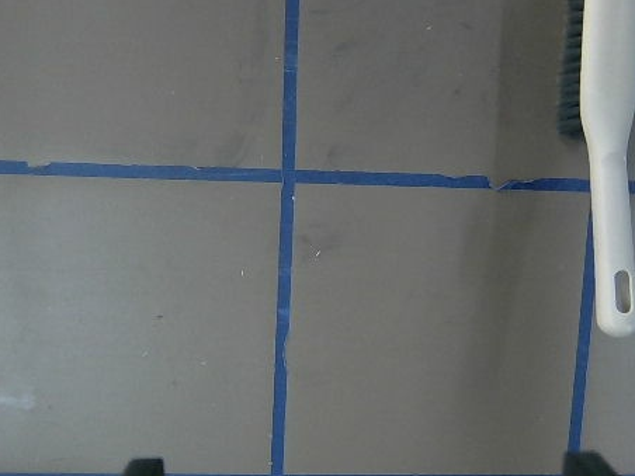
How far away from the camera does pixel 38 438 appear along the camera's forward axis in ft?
1.638

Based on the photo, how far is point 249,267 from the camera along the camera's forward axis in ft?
1.620

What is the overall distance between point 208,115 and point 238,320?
15.6 cm

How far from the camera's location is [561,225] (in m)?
0.507

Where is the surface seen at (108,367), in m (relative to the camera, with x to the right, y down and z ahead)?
(-0.159, 0.099, 0.496)

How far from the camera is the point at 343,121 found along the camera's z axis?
0.485 meters

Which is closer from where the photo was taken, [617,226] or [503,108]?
[617,226]

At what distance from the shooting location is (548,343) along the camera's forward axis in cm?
51.8

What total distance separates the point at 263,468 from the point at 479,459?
174mm

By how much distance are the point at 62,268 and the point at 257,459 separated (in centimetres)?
21.1

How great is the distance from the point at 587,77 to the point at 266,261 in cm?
26.1

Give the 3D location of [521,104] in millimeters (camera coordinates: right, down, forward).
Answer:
(154, -101, 493)

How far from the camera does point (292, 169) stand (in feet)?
1.598

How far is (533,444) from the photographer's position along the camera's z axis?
0.528 meters

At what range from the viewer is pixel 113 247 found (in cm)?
48.5

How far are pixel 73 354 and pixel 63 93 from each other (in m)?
0.195

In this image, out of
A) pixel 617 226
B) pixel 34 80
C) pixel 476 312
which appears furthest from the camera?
pixel 476 312

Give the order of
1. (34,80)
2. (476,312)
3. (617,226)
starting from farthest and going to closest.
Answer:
(476,312) > (34,80) > (617,226)

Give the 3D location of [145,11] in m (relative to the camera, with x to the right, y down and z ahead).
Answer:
(-0.123, -0.162, 0.465)

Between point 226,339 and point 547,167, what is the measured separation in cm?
27.8

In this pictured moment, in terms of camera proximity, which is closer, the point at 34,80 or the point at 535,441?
the point at 34,80

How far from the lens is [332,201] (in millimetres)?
492

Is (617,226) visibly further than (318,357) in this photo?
No
